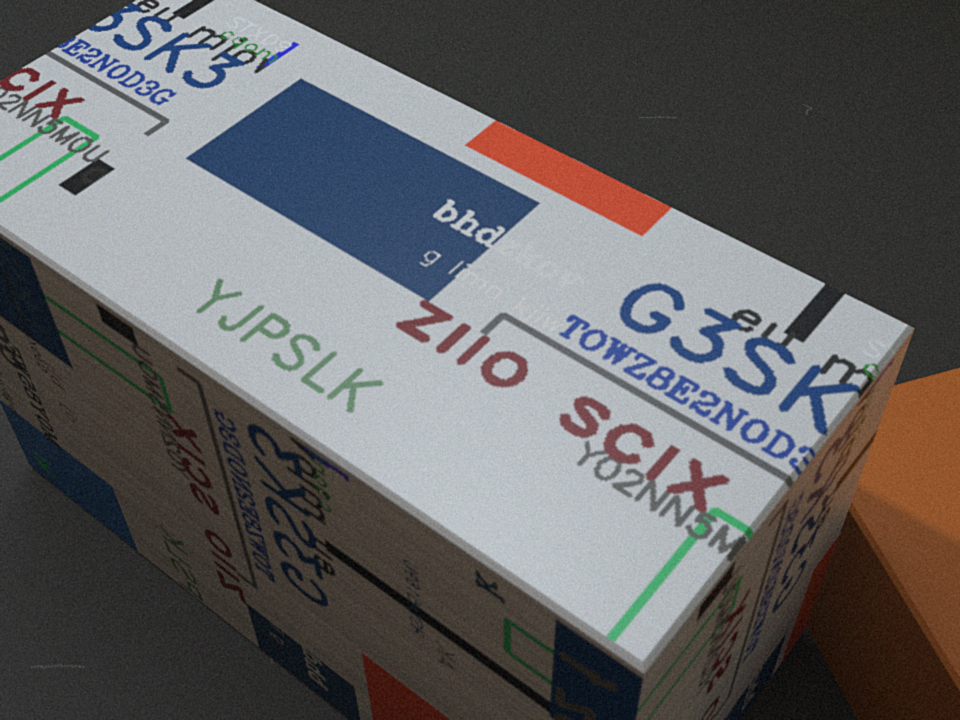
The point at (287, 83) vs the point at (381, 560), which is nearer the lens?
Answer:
point at (381, 560)
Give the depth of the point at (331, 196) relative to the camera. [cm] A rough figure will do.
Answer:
20
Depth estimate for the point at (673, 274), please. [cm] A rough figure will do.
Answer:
19
